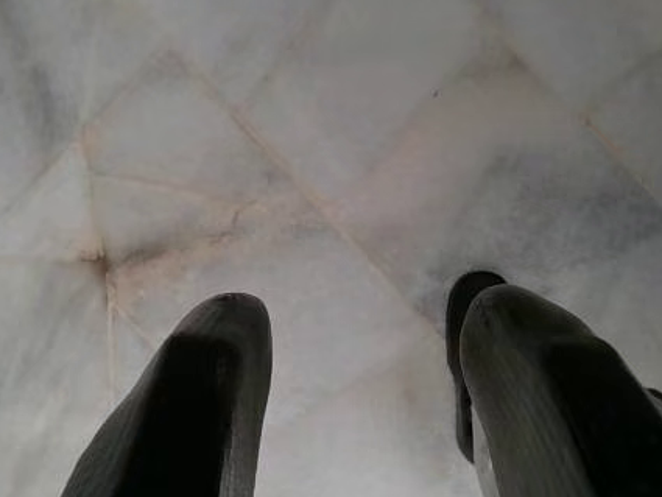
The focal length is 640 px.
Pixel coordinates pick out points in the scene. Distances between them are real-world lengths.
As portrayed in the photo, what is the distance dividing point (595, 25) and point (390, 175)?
25.5 cm

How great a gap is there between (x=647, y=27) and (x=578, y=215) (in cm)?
20.0

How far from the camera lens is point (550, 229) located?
25.85 inches

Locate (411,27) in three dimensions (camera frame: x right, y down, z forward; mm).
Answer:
(84, -230, 676)

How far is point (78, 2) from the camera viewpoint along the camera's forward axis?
0.728m

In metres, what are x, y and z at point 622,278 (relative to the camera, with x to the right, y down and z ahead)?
(0.295, 0.030, 0.649)

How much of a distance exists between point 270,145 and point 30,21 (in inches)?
12.69

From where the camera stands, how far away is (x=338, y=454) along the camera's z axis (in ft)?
2.233

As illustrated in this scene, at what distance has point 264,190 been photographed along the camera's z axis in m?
0.692

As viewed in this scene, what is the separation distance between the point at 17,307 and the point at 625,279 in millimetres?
668

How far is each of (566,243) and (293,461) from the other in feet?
1.208

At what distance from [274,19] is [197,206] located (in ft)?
0.714

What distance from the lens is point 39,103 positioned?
0.734 meters

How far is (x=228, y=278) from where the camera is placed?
69.7 centimetres

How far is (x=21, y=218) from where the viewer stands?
0.735 meters

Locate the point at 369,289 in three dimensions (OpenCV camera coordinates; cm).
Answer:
(4.1, 4.3, 67.6)

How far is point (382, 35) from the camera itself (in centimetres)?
67.9

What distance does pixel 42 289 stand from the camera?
0.729 metres
